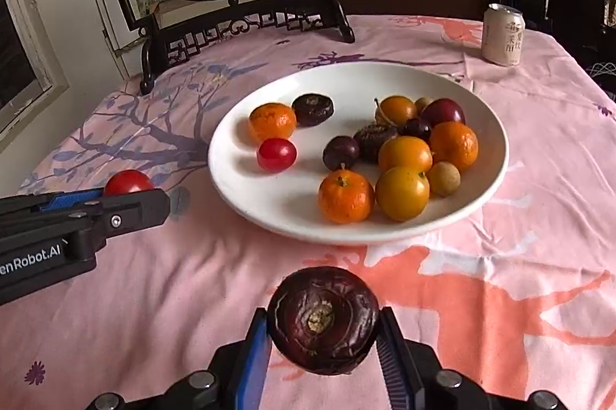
To grasp the red tomato at pixel (275, 155), what opening width is needed, in millimeters? Answer in JSON. Answer: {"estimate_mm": 33}
To grasp the dark round chestnut-like fruit at pixel (323, 313), what opening width is needed, in millimeters? Answer in JSON. Answer: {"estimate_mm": 38}
Could you tell me how far apart the white plate at pixel (275, 201) and the red tomato at pixel (275, 155) really are, in millimeters? Answer in JSON. Answer: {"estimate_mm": 39}
Q: distance between the dark round chestnut-like fruit at pixel (323, 313) and the drink can at pixel (503, 21), in millimeters? Answer in JSON. Answer: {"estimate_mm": 477}
